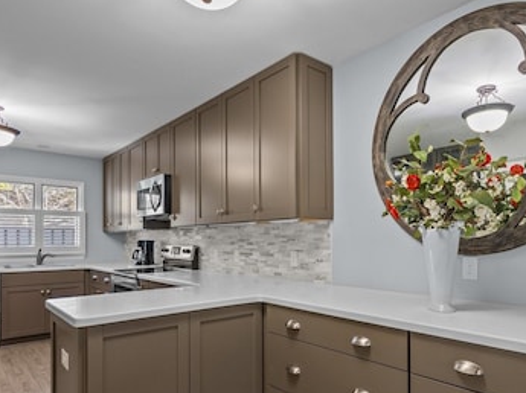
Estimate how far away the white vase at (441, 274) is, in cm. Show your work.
Edge pixels: (441, 228), (441, 312)
Actual size: about 37.0 cm
Size in pixels = 312 - 228 = 84 px
Focal length: about 370 px
Distance from the camera = focal length * actual size / size in pixels = 370 * 37.0 / 84 = 163.0 cm
